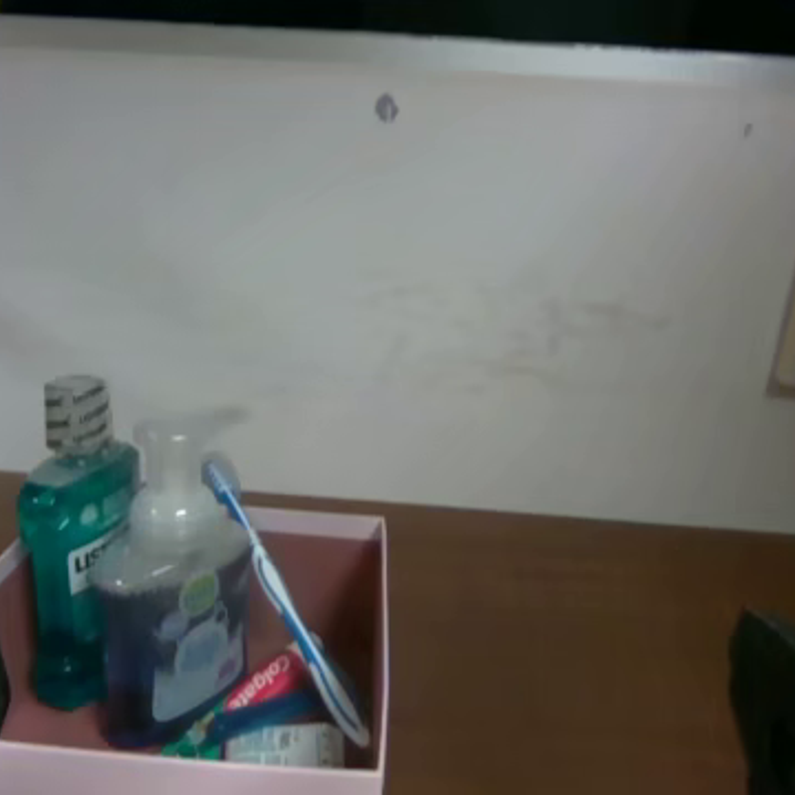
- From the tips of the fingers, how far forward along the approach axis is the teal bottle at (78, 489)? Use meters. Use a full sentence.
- Ignoring sideways offset, the teal bottle at (78, 489) is ahead of the fingertips along the tool axis by 0.225 meters.
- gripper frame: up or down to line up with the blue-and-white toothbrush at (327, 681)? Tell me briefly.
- Move the gripper down.
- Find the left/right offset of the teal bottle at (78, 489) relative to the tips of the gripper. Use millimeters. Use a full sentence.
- The side-to-side move that centers the gripper on the teal bottle at (78, 489) is 133 millimeters left.
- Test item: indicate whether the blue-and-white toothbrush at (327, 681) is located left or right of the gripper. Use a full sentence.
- With respect to the fingers, the blue-and-white toothbrush at (327, 681) is located on the left.
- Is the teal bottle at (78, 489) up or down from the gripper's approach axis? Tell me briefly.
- It's down in the gripper's frame.
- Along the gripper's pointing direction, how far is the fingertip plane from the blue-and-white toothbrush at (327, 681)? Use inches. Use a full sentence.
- The approach depth from the fingertips to the blue-and-white toothbrush at (327, 681) is about 7.7 inches.
